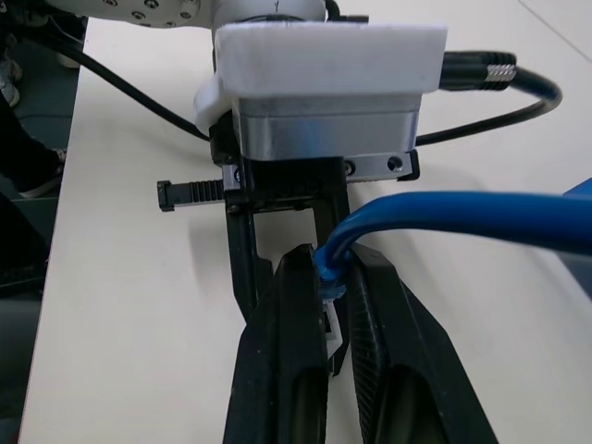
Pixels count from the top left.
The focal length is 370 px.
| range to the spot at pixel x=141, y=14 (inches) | 7 |
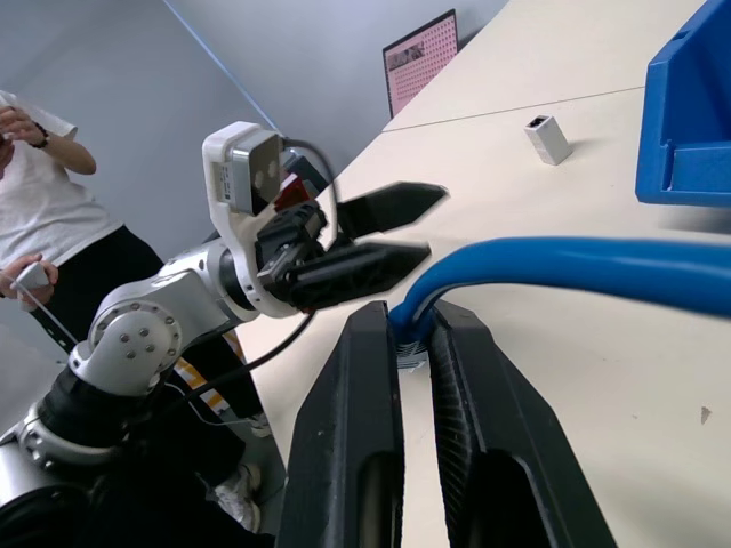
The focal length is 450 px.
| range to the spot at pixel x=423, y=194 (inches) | 11 |
